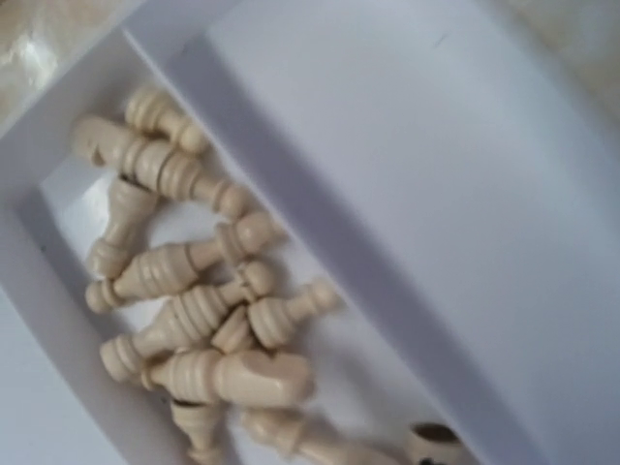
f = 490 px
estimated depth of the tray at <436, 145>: 15.1 cm
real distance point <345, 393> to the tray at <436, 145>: 8.2 cm
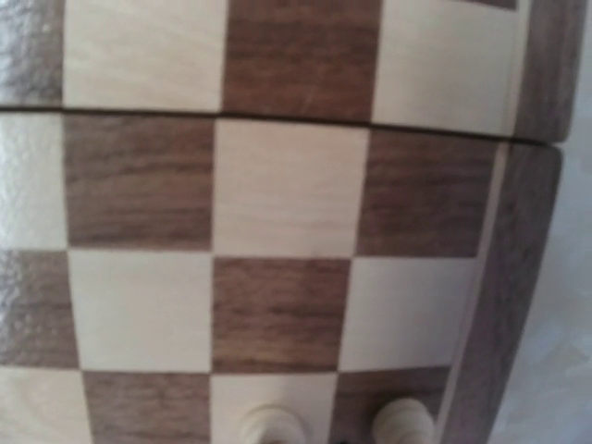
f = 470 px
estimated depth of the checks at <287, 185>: 9.6 cm
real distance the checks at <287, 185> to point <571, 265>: 10.9 cm
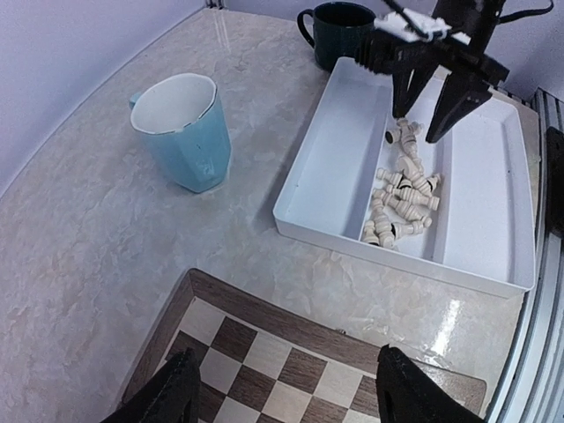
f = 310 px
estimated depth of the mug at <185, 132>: 24.3 cm
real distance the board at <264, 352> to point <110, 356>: 16.3 cm
